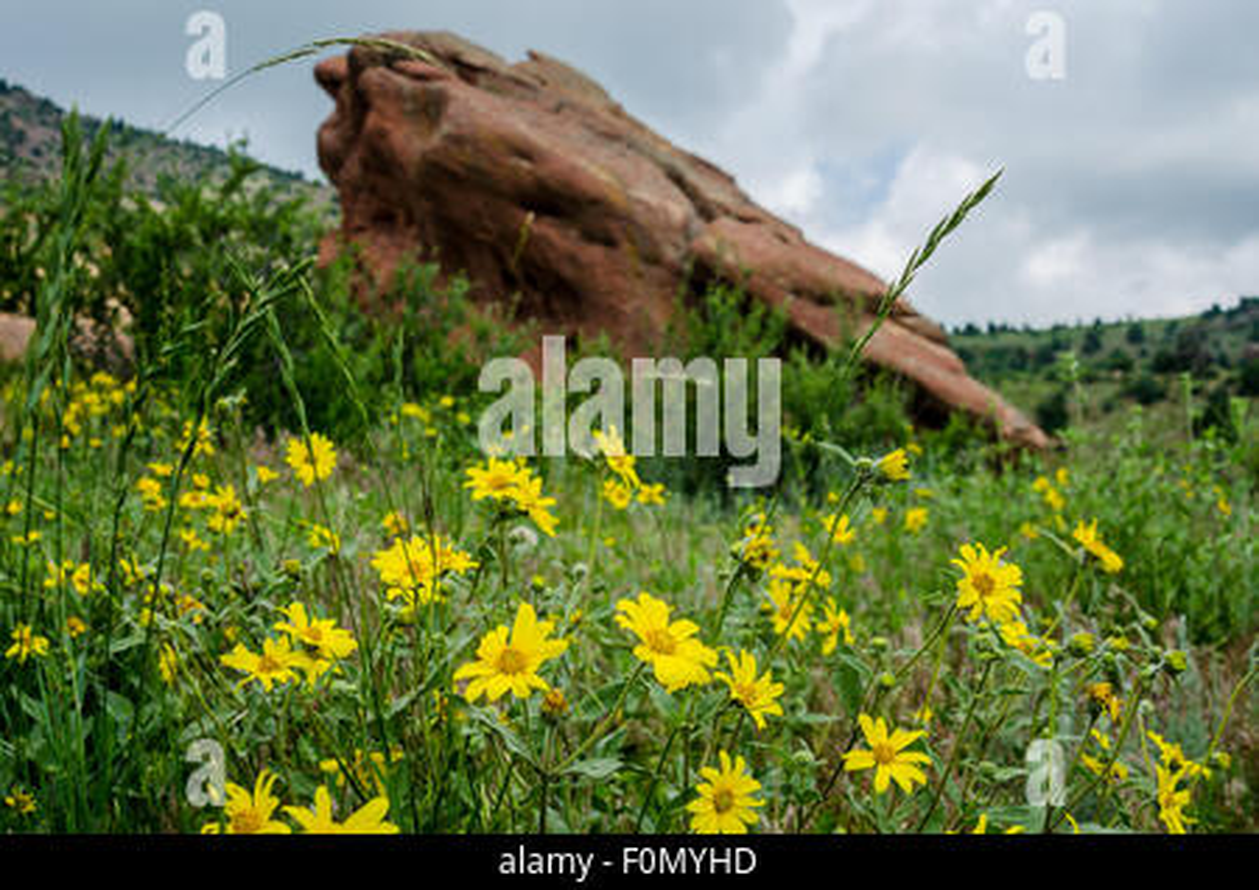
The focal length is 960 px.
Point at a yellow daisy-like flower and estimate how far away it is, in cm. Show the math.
Position in the image: (513, 659)
Endpoints: (465, 695), (552, 622)
Apparent span = √((552 − 465)² + (695 − 622)²) = 114 px
Real span ≈ 4.8 cm
Distance = focal length × real span / apparent span = 960 × 4.8 / 114 = 40.4 cm
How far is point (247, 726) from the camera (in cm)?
45.1
